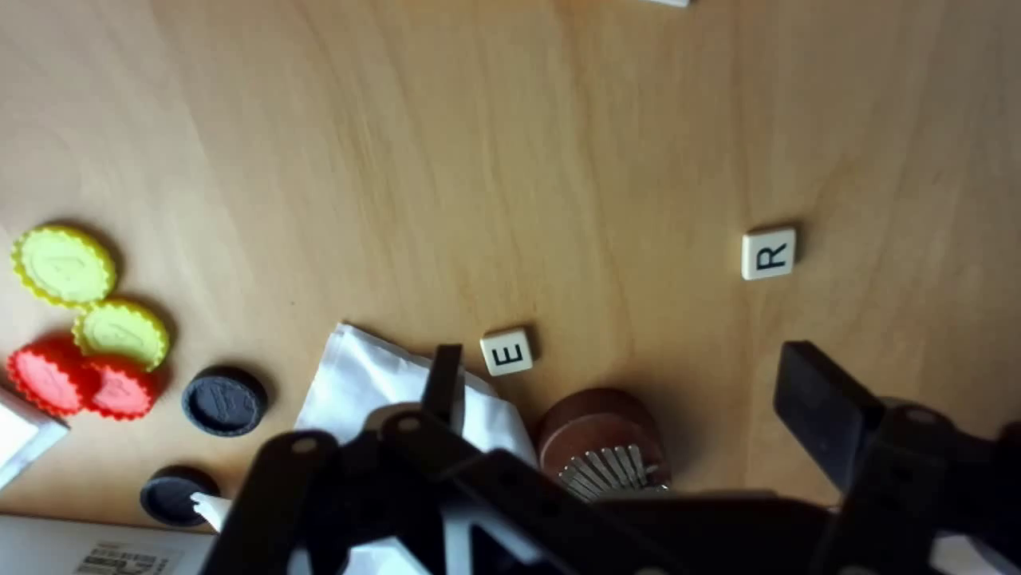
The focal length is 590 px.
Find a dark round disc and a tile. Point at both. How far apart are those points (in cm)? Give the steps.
Dark round disc: at (225, 394), depth ≈ 23.8 cm
Tile: at (505, 344), depth ≈ 23.4 cm
Gap across the image ≈ 11.6 cm
Depth gap = 23.8 - 23.4 = 0.4 cm
Total distance = sqrt(gap across the image^2 + depth gap^2) = sqrt(11.6^2 + 0.4^2) = 11.6 cm
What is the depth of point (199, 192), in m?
0.204
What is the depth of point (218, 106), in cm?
19.2
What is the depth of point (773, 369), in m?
0.250
